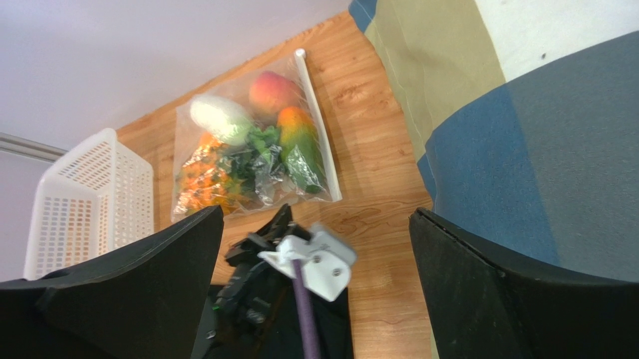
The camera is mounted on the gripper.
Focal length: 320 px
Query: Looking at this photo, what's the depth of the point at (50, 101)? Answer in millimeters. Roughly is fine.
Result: around 640 mm
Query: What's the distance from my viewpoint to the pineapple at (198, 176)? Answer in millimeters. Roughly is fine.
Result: around 433 mm
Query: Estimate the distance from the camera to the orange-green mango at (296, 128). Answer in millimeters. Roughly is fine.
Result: around 412 mm
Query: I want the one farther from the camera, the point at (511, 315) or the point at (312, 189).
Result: the point at (312, 189)
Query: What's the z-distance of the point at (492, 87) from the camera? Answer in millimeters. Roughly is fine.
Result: around 224 mm
